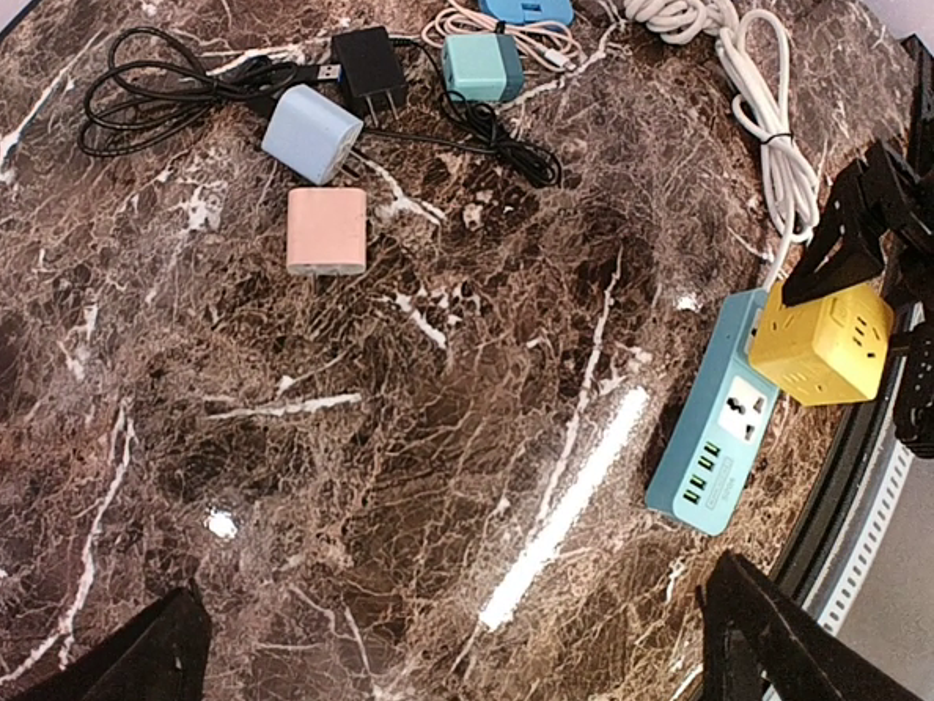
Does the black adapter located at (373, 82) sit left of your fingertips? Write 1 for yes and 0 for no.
1
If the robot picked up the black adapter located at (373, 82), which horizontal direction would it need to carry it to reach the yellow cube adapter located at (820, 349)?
Right.
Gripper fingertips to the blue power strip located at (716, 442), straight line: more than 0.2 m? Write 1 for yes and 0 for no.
1
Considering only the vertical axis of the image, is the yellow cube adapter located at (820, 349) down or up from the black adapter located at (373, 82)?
Down.
